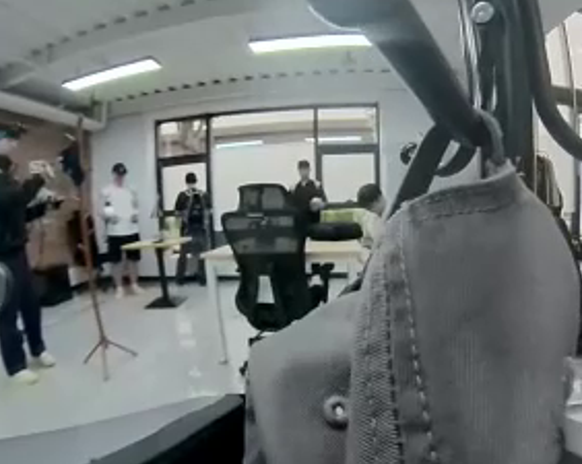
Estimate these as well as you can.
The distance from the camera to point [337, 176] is 435.6 centimeters.
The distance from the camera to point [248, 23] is 267.3 centimeters.
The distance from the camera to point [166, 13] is 247.4 centimeters.
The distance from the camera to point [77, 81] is 293.8 centimeters.
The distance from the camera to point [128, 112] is 436.9 centimeters.
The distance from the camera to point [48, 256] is 363.7 centimeters.
